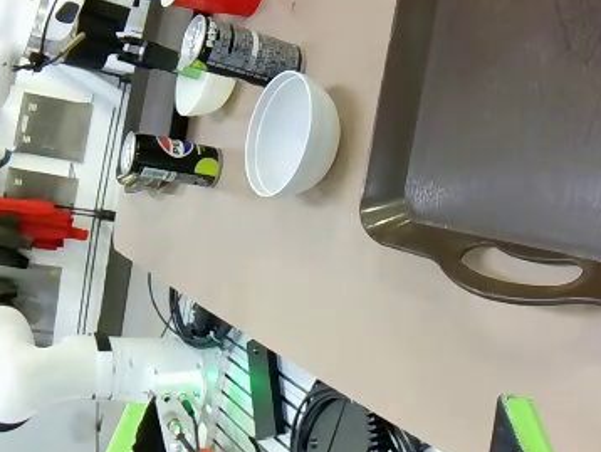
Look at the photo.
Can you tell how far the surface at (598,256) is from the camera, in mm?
Somewhere near 298 mm.

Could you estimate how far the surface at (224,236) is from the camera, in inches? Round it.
Approximately 28 in.

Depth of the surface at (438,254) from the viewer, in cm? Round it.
The camera is 38 cm from the surface at (438,254).

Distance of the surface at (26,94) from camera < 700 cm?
yes

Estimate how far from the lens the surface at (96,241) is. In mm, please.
Approximately 4115 mm.

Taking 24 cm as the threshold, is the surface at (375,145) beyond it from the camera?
yes

